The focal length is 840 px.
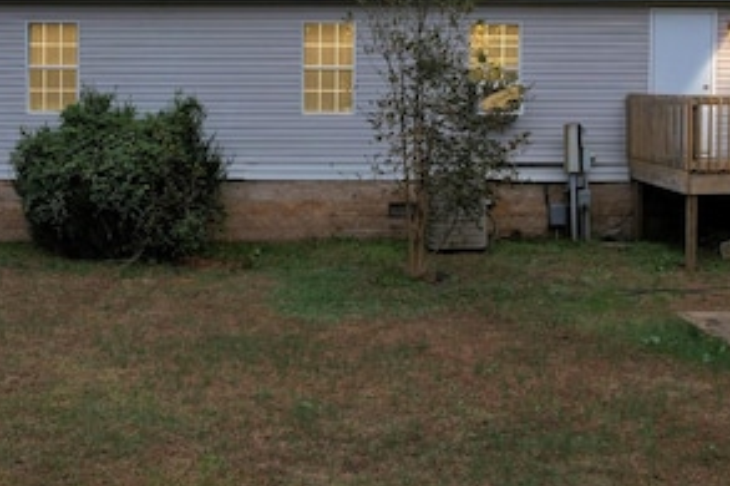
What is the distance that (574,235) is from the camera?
11223 millimetres

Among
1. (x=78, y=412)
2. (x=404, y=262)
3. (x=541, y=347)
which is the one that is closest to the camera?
(x=78, y=412)

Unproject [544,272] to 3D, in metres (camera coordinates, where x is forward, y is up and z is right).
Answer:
(9.34, -0.29, 1.92)

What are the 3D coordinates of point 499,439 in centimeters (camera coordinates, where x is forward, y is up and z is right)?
(475, -103, 71)

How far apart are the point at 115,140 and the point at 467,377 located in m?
5.59

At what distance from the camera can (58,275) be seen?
9.11m

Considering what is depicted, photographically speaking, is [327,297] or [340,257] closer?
[327,297]

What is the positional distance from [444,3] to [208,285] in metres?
3.78

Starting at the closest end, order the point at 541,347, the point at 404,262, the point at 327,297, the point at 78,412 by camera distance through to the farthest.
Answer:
the point at 78,412
the point at 541,347
the point at 327,297
the point at 404,262

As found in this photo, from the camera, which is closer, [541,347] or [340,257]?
[541,347]

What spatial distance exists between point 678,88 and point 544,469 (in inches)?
323

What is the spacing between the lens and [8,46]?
10710mm

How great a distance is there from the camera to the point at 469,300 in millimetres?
8111

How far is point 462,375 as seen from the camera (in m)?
5.88

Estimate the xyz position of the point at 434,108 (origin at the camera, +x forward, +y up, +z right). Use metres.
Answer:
(8.46, 1.37, 0.70)

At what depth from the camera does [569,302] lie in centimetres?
802

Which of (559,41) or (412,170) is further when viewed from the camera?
(559,41)

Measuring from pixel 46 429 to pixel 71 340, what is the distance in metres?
1.98

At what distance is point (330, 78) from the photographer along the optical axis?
36.0 ft

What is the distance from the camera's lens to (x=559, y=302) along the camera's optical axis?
8.02m

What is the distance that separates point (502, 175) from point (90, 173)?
509 centimetres

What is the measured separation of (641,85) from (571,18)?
50.6 inches

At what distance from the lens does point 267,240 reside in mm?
11098
